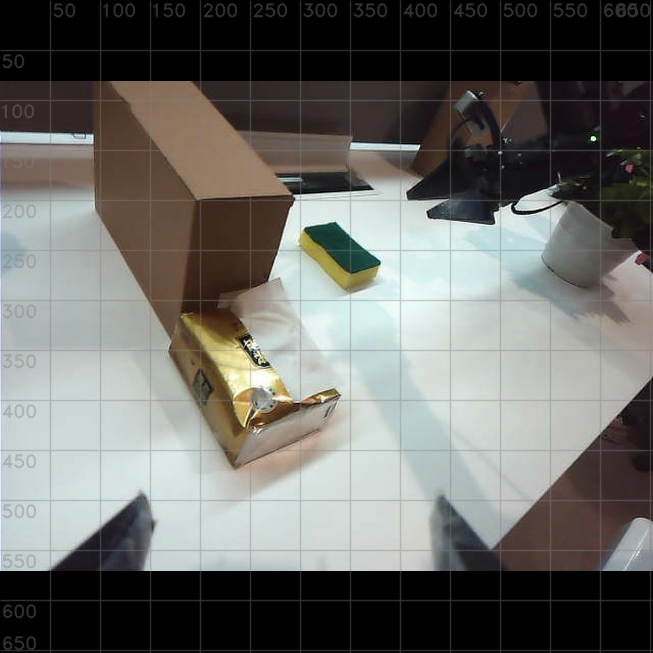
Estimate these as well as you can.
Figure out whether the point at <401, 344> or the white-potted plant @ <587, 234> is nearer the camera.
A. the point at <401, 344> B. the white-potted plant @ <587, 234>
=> A
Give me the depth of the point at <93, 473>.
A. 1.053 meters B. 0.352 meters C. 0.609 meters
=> B
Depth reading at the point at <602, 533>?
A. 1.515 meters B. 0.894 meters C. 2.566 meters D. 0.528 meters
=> A
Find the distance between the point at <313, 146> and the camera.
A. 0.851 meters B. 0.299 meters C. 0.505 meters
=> A
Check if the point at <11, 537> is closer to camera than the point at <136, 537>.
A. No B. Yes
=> A
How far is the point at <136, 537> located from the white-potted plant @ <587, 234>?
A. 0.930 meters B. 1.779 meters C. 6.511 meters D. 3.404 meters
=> A
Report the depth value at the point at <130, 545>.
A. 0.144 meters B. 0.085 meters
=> B
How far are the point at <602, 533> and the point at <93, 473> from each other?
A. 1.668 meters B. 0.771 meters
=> A
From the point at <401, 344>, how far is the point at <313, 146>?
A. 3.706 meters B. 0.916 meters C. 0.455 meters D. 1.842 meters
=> C
